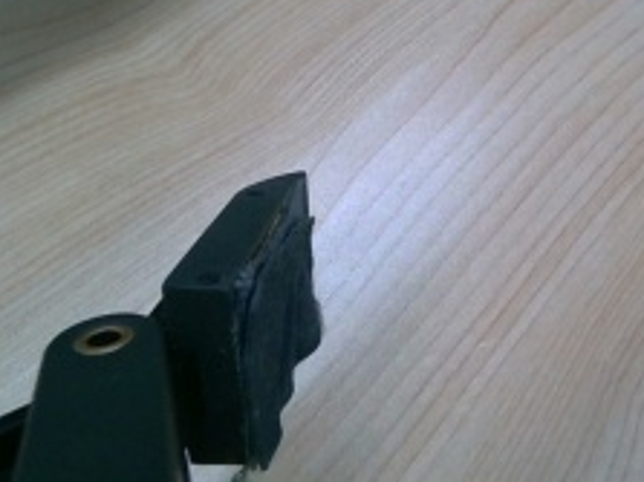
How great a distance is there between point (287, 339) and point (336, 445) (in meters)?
0.07

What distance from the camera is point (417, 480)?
147 millimetres

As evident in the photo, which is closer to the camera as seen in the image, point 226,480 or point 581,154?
point 226,480

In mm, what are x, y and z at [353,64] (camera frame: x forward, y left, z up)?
(199, -10, 56)

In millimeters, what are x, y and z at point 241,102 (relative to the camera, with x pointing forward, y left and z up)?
(189, 23, 41)

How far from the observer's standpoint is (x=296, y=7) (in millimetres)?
208

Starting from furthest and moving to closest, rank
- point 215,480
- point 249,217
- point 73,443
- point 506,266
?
point 506,266 → point 215,480 → point 249,217 → point 73,443

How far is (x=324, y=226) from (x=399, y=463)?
0.210ft

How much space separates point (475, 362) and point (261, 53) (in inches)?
4.46

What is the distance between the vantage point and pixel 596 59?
0.21m

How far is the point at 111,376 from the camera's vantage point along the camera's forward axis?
0.217 ft

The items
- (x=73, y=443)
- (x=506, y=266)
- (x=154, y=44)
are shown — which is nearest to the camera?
(x=73, y=443)

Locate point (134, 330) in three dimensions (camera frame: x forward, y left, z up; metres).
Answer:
(0.073, 0.020, -0.010)

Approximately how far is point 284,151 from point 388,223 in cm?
3.7

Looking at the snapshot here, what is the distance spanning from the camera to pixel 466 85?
7.89 inches

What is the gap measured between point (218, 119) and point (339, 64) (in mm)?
43

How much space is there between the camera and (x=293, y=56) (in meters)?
0.20

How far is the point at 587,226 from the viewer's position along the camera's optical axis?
7.12 inches

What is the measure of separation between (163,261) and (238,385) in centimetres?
9.8

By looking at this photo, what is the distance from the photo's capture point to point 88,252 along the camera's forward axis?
0.17 metres

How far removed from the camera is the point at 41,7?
0.20 metres

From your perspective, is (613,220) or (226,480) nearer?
(226,480)

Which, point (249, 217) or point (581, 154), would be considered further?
point (581, 154)
